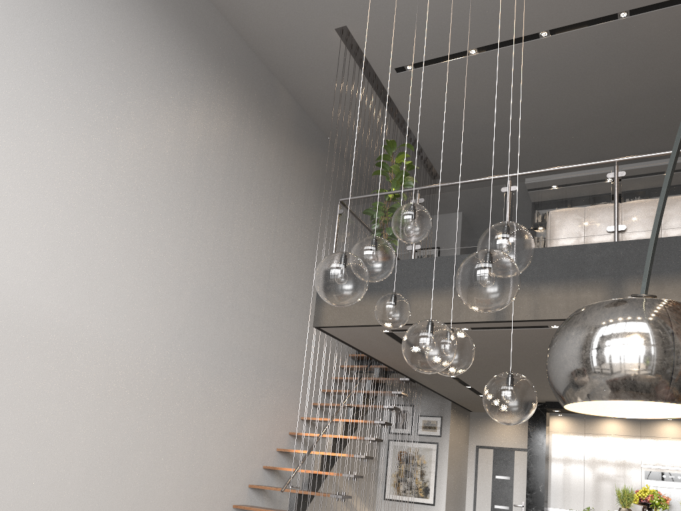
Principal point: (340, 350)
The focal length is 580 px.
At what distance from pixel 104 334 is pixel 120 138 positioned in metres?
1.69

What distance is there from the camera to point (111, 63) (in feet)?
16.0

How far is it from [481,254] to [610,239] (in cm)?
295

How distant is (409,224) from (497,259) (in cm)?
42

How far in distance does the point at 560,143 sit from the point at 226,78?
449 centimetres

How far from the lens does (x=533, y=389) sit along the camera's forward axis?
8.36 ft

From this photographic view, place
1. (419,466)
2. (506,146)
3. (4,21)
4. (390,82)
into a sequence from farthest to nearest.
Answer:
(419,466) > (506,146) > (390,82) > (4,21)

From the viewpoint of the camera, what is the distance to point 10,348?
409 centimetres

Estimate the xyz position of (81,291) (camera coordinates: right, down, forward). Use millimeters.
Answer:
(-2049, -468, 4605)

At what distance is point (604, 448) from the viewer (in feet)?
27.6

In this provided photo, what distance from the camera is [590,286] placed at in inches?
175

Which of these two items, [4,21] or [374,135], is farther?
[374,135]

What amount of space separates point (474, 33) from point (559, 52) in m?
0.97

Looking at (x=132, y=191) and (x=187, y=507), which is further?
(x=187, y=507)

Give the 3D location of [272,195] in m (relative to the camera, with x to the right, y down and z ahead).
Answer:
(-0.81, -1.87, 7.02)

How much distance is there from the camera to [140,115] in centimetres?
517

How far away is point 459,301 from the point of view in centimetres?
489

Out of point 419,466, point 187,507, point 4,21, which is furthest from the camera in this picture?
point 419,466

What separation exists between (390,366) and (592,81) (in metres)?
4.00

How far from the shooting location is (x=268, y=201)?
693cm

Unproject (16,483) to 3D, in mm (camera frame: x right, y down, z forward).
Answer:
(-2287, 940, 4115)

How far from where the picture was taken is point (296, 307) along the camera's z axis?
7.47m

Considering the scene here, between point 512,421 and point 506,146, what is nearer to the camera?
point 512,421
